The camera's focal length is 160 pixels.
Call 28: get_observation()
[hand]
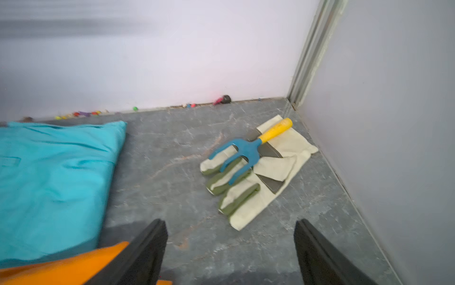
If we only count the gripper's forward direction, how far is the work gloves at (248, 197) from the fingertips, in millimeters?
148 mm

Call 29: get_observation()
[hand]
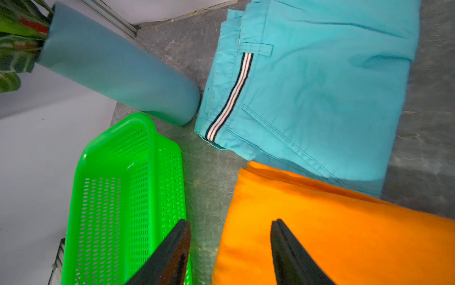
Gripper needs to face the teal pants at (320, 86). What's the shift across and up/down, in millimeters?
right 109 mm and up 58 mm

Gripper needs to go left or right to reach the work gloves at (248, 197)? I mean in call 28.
right

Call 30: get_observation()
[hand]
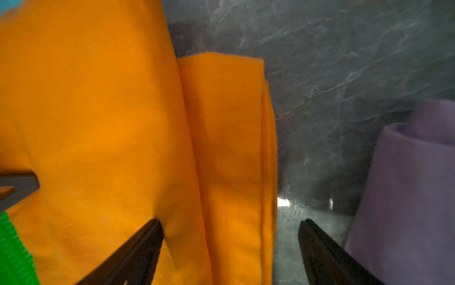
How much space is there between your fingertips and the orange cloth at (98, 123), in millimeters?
98 mm

